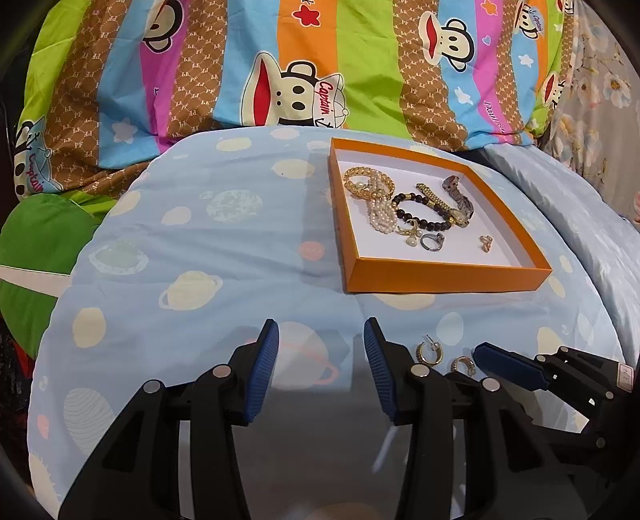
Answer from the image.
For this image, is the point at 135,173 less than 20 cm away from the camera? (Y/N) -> N
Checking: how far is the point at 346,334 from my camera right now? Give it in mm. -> 141 mm
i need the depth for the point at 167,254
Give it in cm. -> 16.4 cm
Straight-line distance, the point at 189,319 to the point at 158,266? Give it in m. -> 0.056 m
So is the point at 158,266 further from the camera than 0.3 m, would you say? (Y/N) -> N
